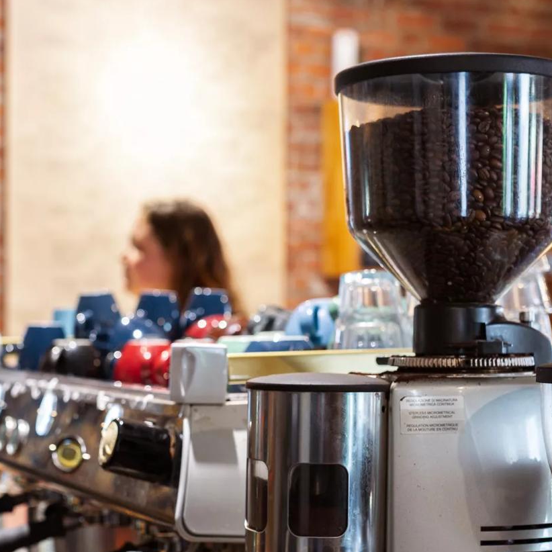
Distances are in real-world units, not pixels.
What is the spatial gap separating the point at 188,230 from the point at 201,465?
274 centimetres

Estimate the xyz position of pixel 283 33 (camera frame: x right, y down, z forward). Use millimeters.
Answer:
(32, -1010, 5273)

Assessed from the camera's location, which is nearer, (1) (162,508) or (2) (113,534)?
(1) (162,508)

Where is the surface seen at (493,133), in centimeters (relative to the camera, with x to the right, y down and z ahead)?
(21, -13, 119)

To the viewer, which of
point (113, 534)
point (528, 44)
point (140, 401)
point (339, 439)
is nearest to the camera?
point (339, 439)

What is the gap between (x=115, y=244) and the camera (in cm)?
500

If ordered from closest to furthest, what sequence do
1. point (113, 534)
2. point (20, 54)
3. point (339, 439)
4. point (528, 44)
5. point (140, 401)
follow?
point (339, 439) < point (140, 401) < point (113, 534) < point (20, 54) < point (528, 44)

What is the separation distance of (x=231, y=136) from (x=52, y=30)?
32.5 inches

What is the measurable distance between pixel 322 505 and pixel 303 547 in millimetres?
39

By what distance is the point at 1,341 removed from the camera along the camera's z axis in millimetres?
2188

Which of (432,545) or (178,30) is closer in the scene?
(432,545)

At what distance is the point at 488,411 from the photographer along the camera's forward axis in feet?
3.81

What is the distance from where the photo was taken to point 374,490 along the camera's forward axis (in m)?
1.12

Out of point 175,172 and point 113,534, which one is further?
point 175,172

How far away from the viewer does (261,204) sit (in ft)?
17.1

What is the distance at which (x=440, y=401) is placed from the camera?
114 centimetres

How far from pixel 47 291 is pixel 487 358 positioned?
3848 mm

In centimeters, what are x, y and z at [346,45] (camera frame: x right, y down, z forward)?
(30, -96, 528)

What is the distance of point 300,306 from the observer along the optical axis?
174 cm

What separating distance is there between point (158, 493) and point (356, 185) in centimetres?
37

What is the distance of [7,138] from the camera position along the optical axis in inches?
190

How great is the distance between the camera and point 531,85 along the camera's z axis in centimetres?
121

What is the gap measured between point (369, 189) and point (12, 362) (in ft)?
3.43
